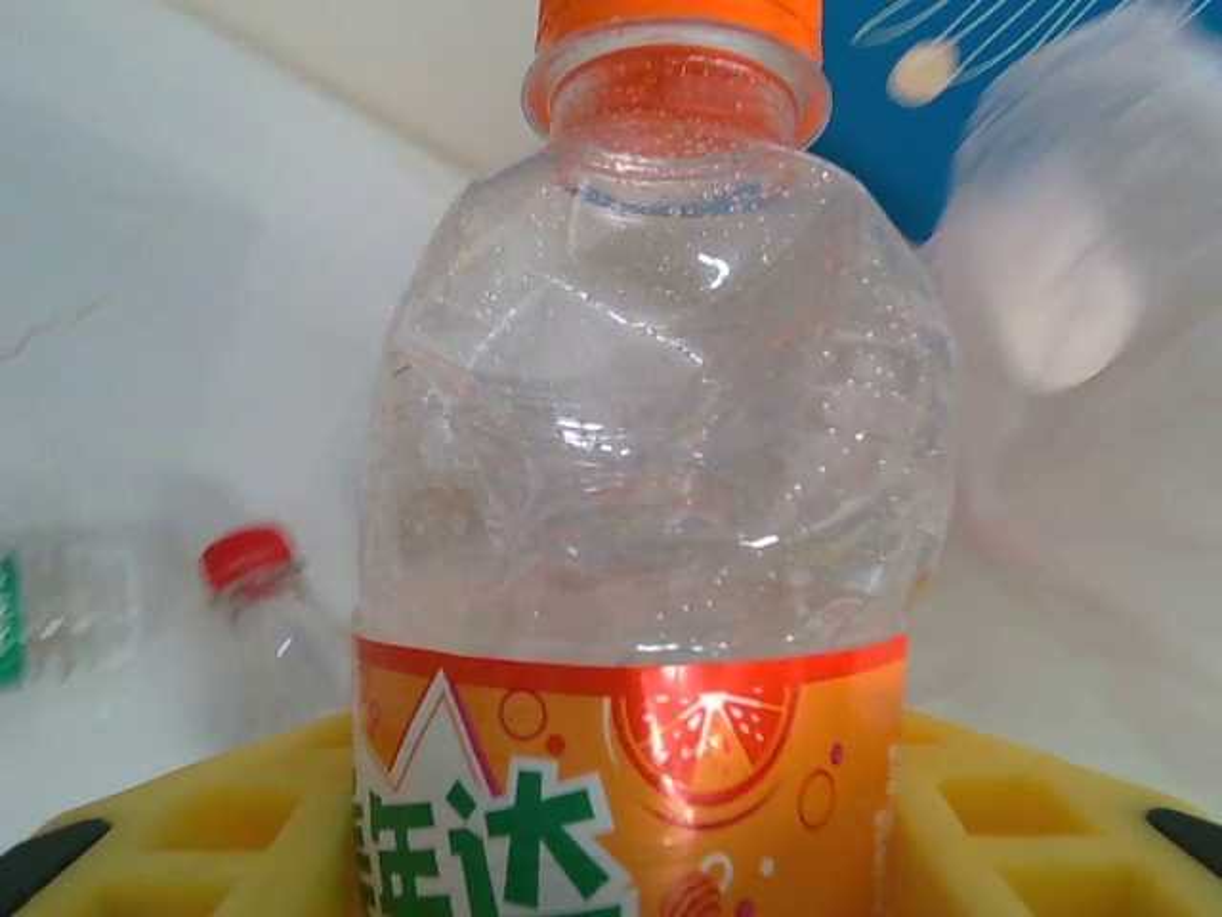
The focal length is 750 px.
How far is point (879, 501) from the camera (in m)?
0.068
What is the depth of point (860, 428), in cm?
7.1
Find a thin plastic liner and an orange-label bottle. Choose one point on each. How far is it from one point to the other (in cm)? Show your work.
Thin plastic liner: at (1075, 249), depth: about 15.9 cm
Orange-label bottle: at (711, 788), depth: about 5.1 cm
Gap across the image: about 11.4 cm
Depth gap = 15.9 - 5.1 = 10.8 cm
Distance = sqrt(gap across the image^2 + depth gap^2) = sqrt(11.4^2 + 10.8^2) = 15.7 cm
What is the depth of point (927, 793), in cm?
6.6
